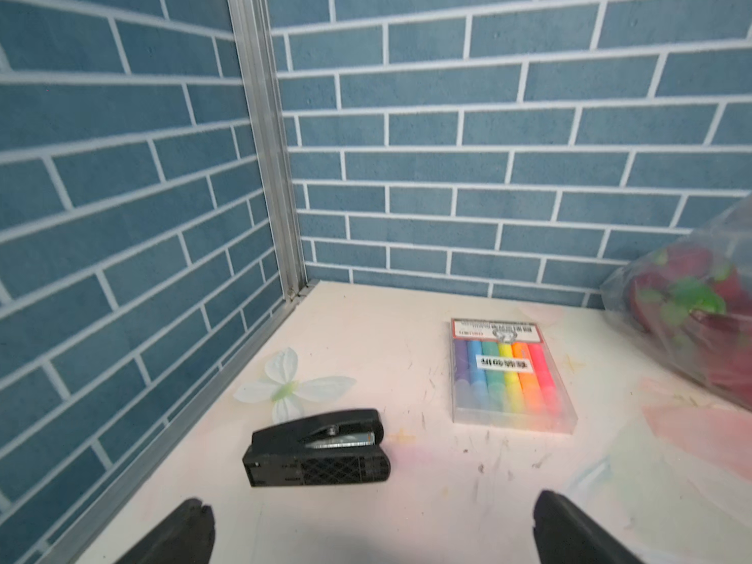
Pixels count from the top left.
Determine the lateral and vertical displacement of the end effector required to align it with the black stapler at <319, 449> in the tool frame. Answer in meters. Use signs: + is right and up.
(-0.038, -0.106)

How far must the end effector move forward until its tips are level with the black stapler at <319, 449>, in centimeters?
11.2

